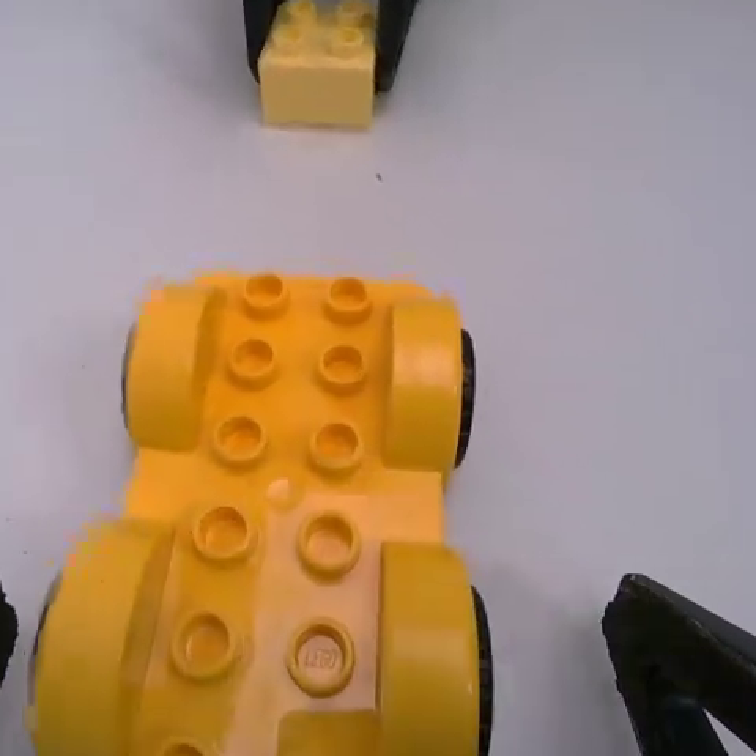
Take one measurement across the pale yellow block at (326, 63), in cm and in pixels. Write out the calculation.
Real size ~ 3.2 cm
Opposite edges: (259, 63), (374, 63)
Size in pixels = 374 - 259 = 115 px
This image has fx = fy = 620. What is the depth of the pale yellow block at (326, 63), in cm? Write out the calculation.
Depth = focal length * real size / size in pixels = 620 * 3.2 / 115 = 17.3 cm
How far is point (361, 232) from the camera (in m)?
0.16
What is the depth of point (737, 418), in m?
0.13
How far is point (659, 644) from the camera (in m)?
0.08
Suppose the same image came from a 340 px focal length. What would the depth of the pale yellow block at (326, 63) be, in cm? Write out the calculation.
Depth = focal length * real size / size in pixels = 340 * 3.2 / 115 = 9.5 cm
